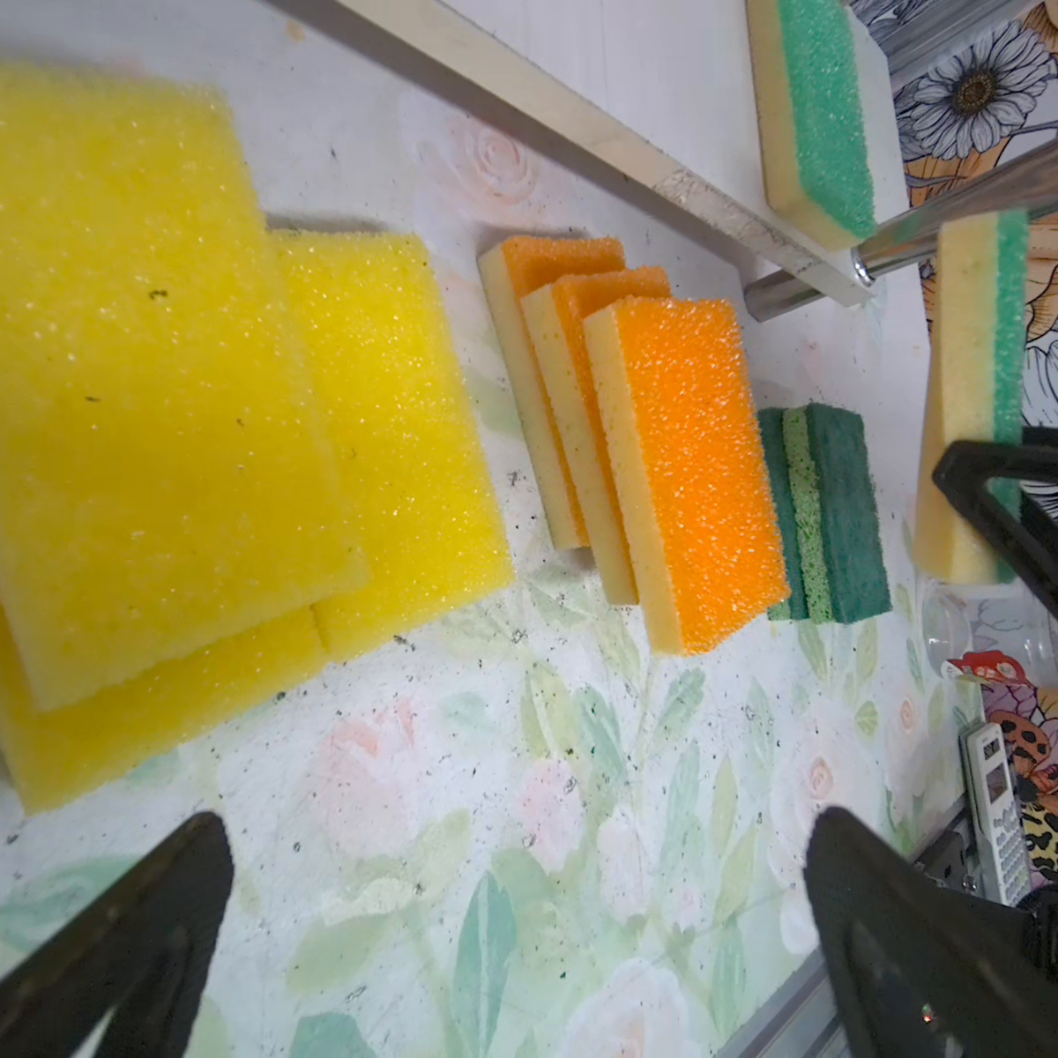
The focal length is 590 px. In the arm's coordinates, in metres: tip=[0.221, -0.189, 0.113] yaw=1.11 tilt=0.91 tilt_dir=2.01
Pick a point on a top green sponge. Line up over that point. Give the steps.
Top green sponge: pixel (817, 174)
Spot straight below the gripper: (292, 759)
Error right in the picture ≈ 0.183 m
Error up in the picture ≈ 0.219 m
Picture right, in the arm's axes = (cos(yaw), sin(yaw)) = (cos(1.11), sin(1.11)) = (0.445, 0.896)
Picture up, in the arm's axes = (-sin(yaw), cos(yaw)) = (-0.896, 0.445)
Move = error right · picture right + error up · picture up = 0.183 · (0.445, 0.896) + 0.219 · (-0.896, 0.445) = (-0.115, 0.261) m
New position = tip + move = (0.221, -0.189) + (-0.115, 0.261) = (0.106, 0.072) m
Distance to move = √((-0.115)² + 0.261²) = 0.285 m
Lined up before moving (within 0.02 m)? 0.285 ≥ 0.02, so no
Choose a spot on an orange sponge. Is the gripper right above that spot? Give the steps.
Orange sponge: pixel (664, 346)
Spot straight below the gripper: (292, 759)
Error right in the picture ≈ 0.095 m
Error up in the picture ≈ 0.124 m
Picture right, in the arm's axes = (cos(yaw), sin(yaw)) = (cos(1.11), sin(1.11)) = (0.445, 0.896)
Picture up, in the arm's axes = (-sin(yaw), cos(yaw)) = (-0.896, 0.445)
Move = error right · picture right + error up · picture up = 0.095 · (0.445, 0.896) + 0.124 · (-0.896, 0.445) = (-0.069, 0.140) m
New position = tip + move = (0.221, -0.189) + (-0.069, 0.140) = (0.152, -0.049) m
Distance to move = √((-0.069)² + 0.140²) = 0.156 m
Lined up (within 0.02 m)? 0.156 ≥ 0.02, so no
